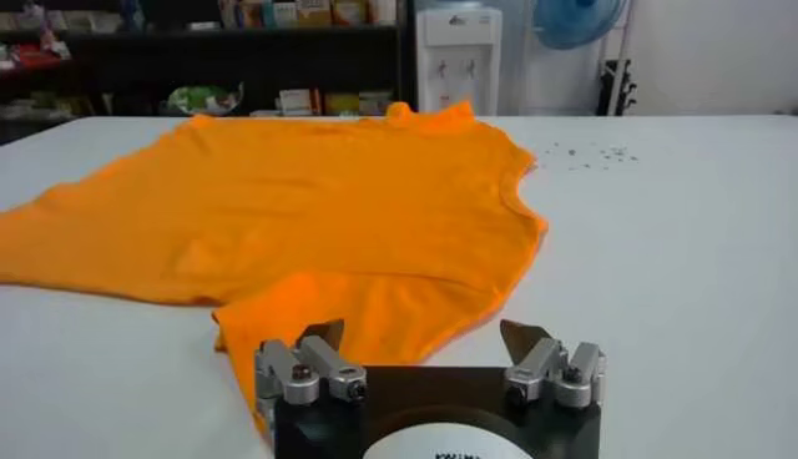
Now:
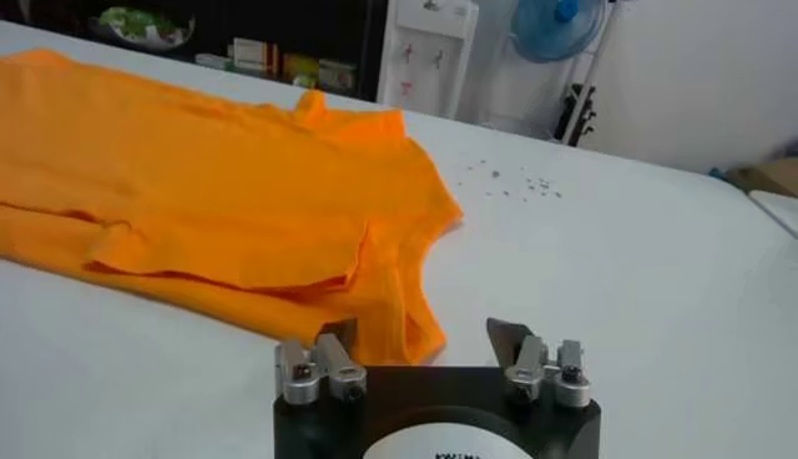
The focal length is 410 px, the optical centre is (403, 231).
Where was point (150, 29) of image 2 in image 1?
[210, 100]
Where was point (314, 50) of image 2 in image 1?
[352, 86]
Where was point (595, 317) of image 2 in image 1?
[701, 246]
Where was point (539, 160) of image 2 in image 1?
[606, 133]
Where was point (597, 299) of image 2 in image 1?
[699, 233]
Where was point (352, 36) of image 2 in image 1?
[384, 66]
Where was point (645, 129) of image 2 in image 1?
[691, 89]
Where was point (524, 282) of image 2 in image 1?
[629, 230]
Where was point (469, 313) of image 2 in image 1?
[593, 258]
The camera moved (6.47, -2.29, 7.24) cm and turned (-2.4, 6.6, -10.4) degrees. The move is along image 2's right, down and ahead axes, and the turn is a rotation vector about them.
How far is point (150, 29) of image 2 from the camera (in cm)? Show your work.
Match in image 1: (210, 100)
Lens distortion: small
Without the rotation = (210, 100) rotated by (2.4, -6.6, 10.4) degrees = (177, 32)
Parallax in x = 177 - 150 = 27 px
Pixels from centre = 177 - 403 = -226 px
Depth = (focal length * move right - pixels from centre * move ahead) / parallax = (410 * 6.47 - (-226) * 7.24) / 27 = (2652.7 - (-1636.24)) / 27 = 4288.94 / 27 = 158.8 cm
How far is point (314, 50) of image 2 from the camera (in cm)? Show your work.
Match in image 1: (352, 86)
Lens distortion: small
Without the rotation = (352, 86) rotated by (2.4, -6.6, 10.4) degrees = (332, 52)
Parallax in x = 332 - 314 = 18 px
Pixels from centre = 332 - 403 = -71 px
Depth = (focal length * move right - pixels from centre * move ahead) / parallax = (410 * 6.47 - (-71) * 7.24) / 18 = (2652.7 - (-514.04)) / 18 = 3166.74 / 18 = 175.9 cm
